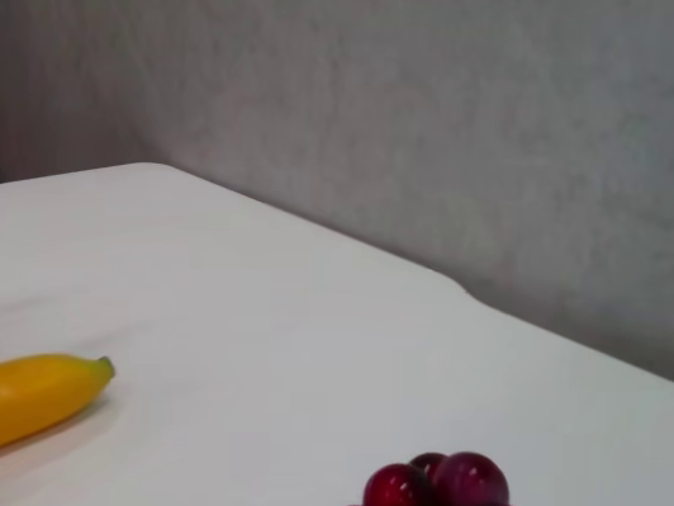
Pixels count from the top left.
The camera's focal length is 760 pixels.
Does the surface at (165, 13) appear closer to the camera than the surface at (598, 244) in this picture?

no

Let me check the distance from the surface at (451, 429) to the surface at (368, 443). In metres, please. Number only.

0.053

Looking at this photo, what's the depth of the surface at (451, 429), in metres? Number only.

0.434

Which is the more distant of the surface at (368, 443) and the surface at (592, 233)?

surface at (592, 233)

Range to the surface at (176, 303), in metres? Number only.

0.545

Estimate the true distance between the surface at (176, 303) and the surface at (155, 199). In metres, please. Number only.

0.237

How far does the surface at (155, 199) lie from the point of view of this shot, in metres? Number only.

0.755

